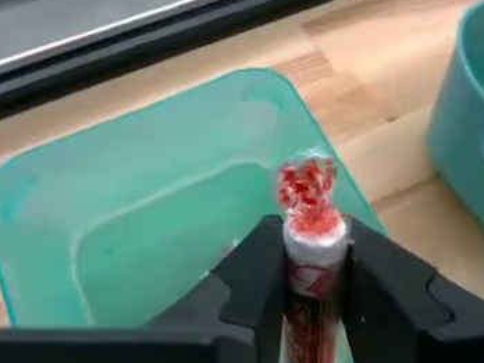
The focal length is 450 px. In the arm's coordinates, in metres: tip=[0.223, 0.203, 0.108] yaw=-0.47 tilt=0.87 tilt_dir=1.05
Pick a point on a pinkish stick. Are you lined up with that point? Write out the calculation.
Pinkish stick: pixel (306, 266)
Where the gripper would land if it went straight down: (311, 234)
Error right in the image ≈ -0.004 m
Error up in the image ≈ -0.013 m
Image right, in the arm's axes = (cos(yaw), sin(yaw)) = (cos(-0.47), sin(-0.47)) = (0.892, -0.453)
Image up, in the arm's axes = (-sin(yaw), cos(yaw)) = (0.453, 0.892)
Move = error right × image right + error up × image up = -0.004 × (0.892, -0.453) + (-0.013) × (0.453, 0.892) = (-0.009, -0.010) m
New position = tip + move = (0.223, 0.203) + (-0.009, -0.010) = (0.214, 0.193) m
Distance to move = √((-0.009)² + (-0.010)²) = 0.013 m
Lined up (within 0.02 m)? 0.013 < 0.02, so yes
